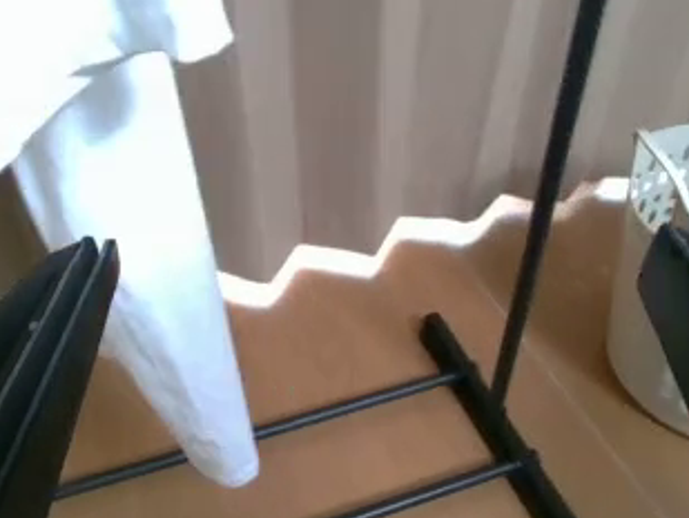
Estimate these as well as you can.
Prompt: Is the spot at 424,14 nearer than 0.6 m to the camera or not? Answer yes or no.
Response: No

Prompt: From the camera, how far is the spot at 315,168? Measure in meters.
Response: I'd say 1.174 m.

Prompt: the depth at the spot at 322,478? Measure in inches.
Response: The camera is 38.2 in from the spot at 322,478.

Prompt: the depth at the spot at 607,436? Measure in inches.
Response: Maybe 40.5 in.

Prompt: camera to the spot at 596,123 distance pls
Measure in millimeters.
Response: The depth is 1306 mm.

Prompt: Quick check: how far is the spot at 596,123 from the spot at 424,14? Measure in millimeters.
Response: That's roughly 429 mm.

